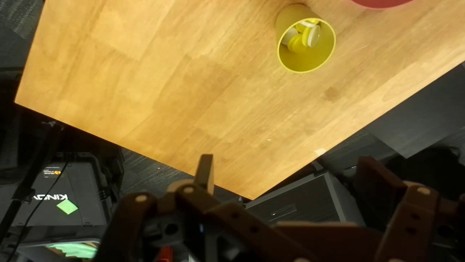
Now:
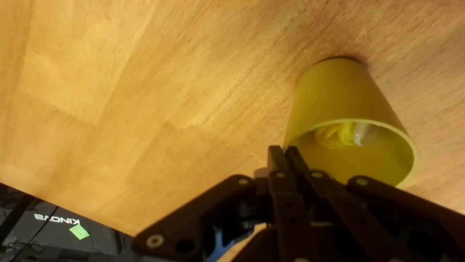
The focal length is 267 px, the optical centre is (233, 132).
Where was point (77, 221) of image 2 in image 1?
[65, 196]
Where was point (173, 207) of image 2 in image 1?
[184, 125]
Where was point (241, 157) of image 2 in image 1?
[231, 76]
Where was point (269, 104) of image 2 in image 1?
[247, 37]
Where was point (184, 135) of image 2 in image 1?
[196, 63]
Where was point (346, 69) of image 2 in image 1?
[286, 11]
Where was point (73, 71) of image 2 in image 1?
[131, 21]
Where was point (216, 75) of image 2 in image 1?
[218, 20]
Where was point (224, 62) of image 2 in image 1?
[223, 12]
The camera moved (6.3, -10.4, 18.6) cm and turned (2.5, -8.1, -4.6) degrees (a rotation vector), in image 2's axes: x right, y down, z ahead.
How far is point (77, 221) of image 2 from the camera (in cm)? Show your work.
In image 1: (65, 196)
Lens distortion: small
Corrected for the turn = (65, 196) rotated by (-2.5, 8.1, 4.6) degrees = (108, 192)
Parallax in x = 108 - 77 = 31 px
Pixels from centre = 108 - 233 = -125 px
Depth = (focal length * move right - pixels from centre * move ahead) / parallax = (267 * 6.3 - (-125) * 18.6) / 31 = (1682.1 - (-2325)) / 31 = 4007.1 / 31 = 129.3 cm
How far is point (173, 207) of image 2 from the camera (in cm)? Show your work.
In image 1: (184, 125)
Lens distortion: small
Corrected for the turn = (184, 125) rotated by (-2.5, 8.1, 4.6) degrees = (222, 134)
Parallax in y = 134 - 207 = -73 px
Pixels from centre = 134 - 132 = 2 px
Depth = (focal length * move down - pixels from centre * move ahead) / parallax = (267 * (-10.4) - 2 * 18.6) / (-73) = (-2776.8 - 37.2) / (-73) = -2814 / (-73) = 38.5 cm
